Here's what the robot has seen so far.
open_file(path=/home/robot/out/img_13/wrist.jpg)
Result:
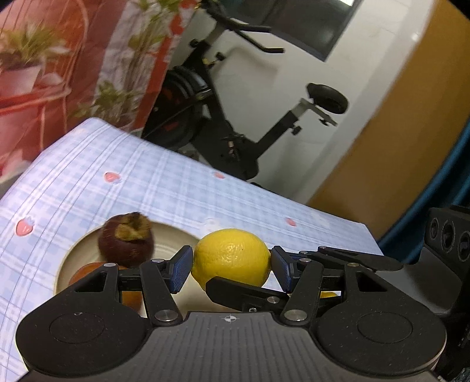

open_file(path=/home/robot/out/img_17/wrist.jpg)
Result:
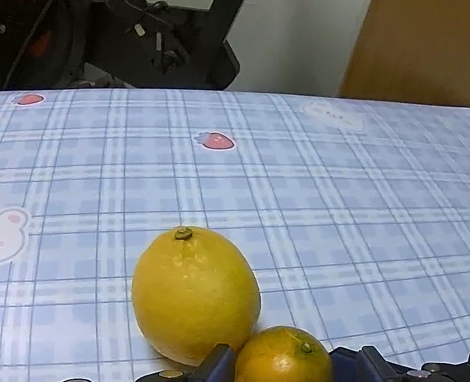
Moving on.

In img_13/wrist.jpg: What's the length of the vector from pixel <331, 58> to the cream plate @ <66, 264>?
The distance is about 54.0 inches.

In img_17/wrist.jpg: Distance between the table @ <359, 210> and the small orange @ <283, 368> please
approx 6.9 inches

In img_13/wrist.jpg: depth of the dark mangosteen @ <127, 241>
Approximately 6.8 inches.

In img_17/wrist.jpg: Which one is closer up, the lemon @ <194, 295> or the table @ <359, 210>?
That's the lemon.

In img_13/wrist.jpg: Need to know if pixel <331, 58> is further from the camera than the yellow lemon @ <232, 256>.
Yes.

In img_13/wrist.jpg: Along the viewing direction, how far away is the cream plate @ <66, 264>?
About 5.8 inches from the camera.

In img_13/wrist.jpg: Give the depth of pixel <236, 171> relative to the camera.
44.6 inches or so.

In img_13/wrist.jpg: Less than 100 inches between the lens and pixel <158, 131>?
Yes.

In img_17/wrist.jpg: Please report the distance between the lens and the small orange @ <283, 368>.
About 5.9 inches from the camera.

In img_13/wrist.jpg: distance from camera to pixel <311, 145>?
Around 48.7 inches.

